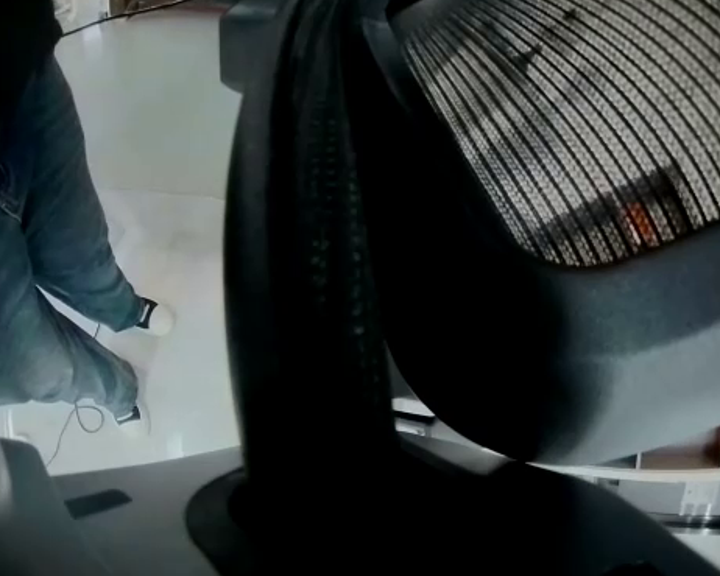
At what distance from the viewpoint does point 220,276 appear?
3.186ft

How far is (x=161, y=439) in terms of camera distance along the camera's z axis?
646 mm

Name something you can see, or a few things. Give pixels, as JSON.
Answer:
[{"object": "mesh", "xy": [613, 101]}]

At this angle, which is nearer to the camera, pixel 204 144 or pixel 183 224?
pixel 204 144

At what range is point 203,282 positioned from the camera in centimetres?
93.0

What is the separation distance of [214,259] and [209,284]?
0.12 m

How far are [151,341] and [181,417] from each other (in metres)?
0.33

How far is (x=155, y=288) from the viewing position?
0.83 metres

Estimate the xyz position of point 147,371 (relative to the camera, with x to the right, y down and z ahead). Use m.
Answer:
(-0.853, 0.306, 0.715)

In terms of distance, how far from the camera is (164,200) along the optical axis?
761 millimetres

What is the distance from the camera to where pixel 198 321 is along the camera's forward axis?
0.87 metres

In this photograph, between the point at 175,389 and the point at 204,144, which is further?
the point at 175,389

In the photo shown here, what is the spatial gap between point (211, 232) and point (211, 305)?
1.084 feet

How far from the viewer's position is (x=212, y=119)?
0.54 metres

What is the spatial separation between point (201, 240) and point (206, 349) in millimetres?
501

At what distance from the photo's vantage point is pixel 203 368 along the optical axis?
82.0 cm

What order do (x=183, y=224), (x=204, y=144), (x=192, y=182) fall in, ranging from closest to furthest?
1. (x=204, y=144)
2. (x=192, y=182)
3. (x=183, y=224)

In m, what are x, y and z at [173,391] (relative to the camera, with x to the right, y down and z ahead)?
(-0.744, 0.390, 0.736)
